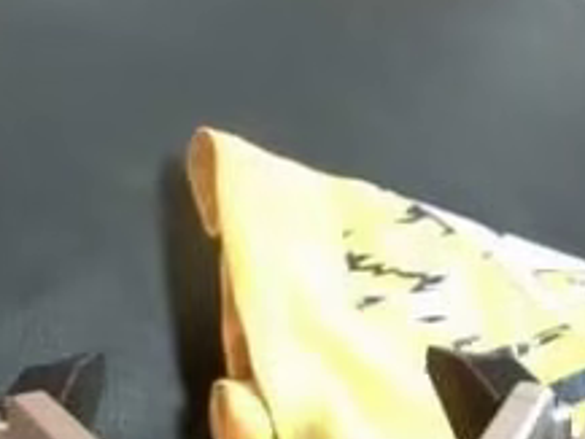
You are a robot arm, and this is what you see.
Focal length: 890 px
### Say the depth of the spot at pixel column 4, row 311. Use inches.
8.9 inches.

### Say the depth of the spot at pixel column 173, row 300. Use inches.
10.4 inches.

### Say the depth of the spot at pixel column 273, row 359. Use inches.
9.9 inches.

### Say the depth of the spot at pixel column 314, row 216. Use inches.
11.7 inches.

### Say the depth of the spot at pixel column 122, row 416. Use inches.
9.1 inches.

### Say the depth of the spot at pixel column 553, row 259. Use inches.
14.9 inches.

